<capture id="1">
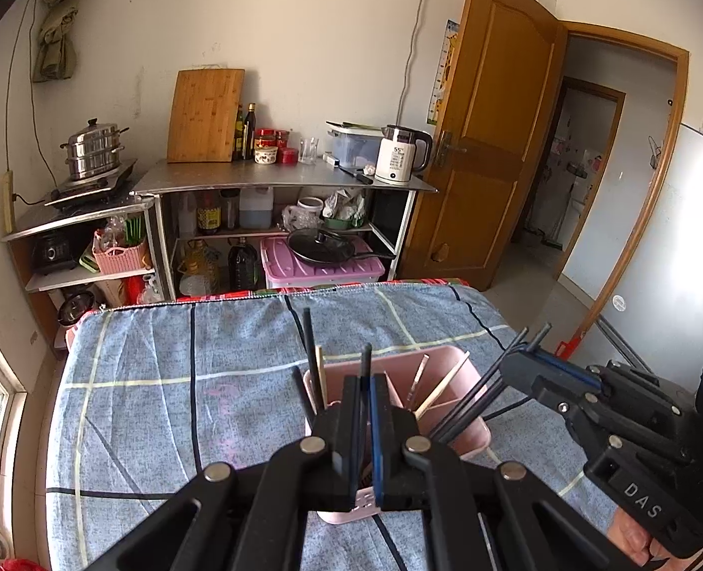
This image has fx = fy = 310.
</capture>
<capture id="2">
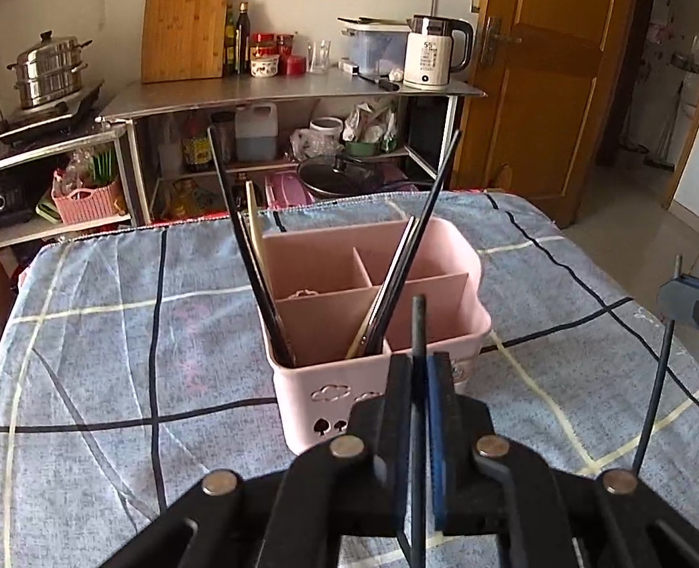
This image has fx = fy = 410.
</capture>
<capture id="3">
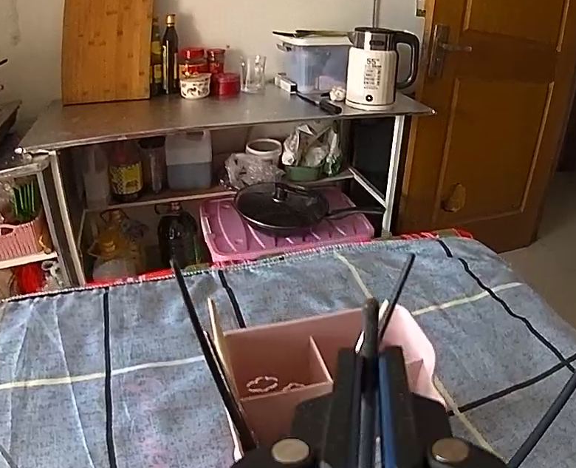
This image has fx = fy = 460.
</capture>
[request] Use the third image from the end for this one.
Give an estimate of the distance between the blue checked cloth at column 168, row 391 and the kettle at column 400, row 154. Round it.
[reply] 111 centimetres.
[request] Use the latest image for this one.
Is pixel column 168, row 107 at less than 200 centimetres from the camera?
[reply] Yes.
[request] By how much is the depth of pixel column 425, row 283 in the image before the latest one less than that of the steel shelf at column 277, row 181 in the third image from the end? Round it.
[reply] 75 centimetres.
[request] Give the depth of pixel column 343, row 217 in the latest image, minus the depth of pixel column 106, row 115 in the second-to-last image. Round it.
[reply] 47 centimetres.
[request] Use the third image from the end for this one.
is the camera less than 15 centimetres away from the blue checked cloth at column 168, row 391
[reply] No.
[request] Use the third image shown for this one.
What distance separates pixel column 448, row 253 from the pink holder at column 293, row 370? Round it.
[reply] 39 centimetres.
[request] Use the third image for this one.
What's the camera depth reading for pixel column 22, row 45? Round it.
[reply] 125 centimetres.
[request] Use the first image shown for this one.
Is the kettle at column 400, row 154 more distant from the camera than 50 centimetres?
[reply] Yes.
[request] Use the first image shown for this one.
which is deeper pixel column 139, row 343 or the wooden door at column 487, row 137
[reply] The wooden door at column 487, row 137.
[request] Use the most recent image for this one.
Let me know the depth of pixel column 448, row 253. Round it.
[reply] 65 centimetres.
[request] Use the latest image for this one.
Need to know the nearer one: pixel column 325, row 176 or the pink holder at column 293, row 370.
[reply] The pink holder at column 293, row 370.
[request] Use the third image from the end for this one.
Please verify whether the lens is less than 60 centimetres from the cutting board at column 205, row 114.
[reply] No.
